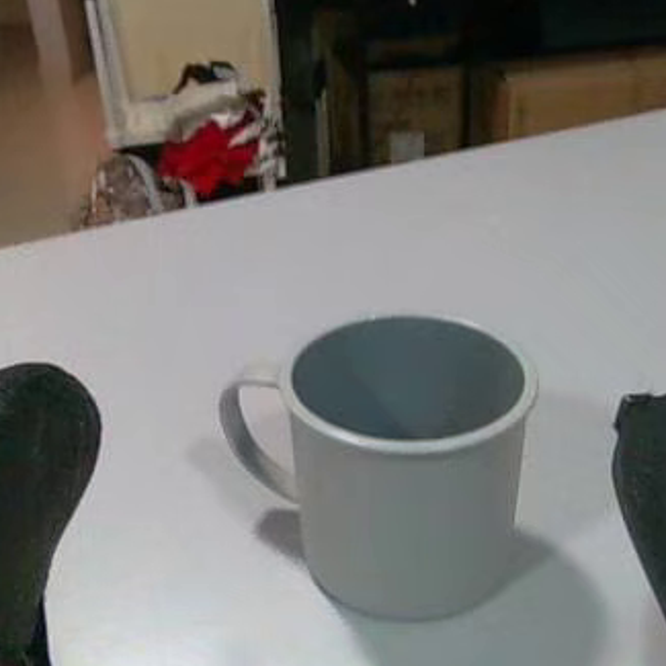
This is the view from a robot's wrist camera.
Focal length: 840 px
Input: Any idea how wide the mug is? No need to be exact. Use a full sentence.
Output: The width of the mug is 11 cm.
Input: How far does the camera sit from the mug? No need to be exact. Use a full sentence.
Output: The camera depth at the mug is 32 cm.
